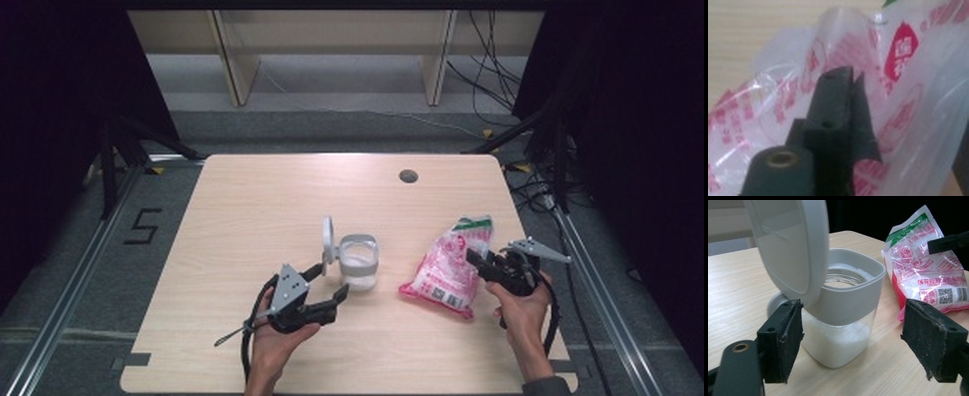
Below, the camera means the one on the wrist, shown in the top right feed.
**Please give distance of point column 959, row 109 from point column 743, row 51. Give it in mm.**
I'd say 225 millimetres.

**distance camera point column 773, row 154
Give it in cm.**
I'd say 7.0 centimetres.

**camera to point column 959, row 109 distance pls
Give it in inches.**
3.1 inches, roughly.

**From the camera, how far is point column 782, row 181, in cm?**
6.3 centimetres from the camera.

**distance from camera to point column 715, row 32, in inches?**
Point column 715, row 32 sits about 12.1 inches away.

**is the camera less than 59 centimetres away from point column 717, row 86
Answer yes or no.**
Yes

